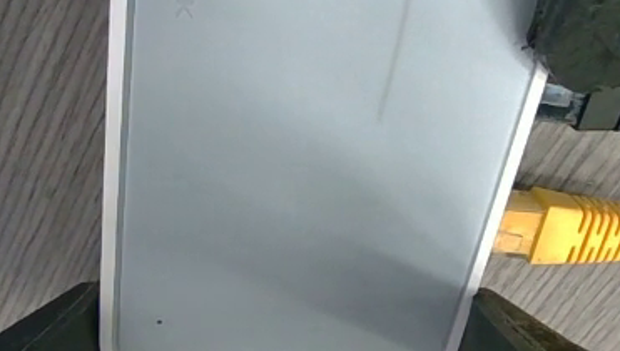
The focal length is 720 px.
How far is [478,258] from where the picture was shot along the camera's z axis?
0.131m

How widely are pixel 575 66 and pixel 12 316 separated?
12.2cm

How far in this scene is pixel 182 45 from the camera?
0.107m

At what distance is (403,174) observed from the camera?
0.121m

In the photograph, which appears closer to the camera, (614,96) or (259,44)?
(259,44)

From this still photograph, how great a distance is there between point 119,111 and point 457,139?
0.178 feet

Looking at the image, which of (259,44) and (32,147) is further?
(32,147)

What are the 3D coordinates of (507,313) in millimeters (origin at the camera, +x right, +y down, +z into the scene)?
(33, 23, 120)

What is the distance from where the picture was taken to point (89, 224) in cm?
14.5

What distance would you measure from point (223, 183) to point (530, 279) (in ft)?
0.271

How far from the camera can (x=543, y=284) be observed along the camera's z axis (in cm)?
16.6

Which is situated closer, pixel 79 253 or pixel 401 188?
pixel 401 188

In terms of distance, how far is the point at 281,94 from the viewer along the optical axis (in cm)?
11.2

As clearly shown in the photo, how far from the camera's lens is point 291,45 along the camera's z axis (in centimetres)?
10.9

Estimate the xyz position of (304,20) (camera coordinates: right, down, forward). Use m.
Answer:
(-0.001, -0.023, 0.108)

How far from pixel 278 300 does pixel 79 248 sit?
0.045 m

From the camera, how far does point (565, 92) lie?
0.131 meters

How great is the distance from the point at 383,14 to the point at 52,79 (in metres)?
0.062

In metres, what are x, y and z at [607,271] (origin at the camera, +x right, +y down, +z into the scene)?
(0.068, 0.022, 0.166)

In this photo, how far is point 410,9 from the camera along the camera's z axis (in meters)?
0.108

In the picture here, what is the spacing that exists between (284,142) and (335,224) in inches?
0.71
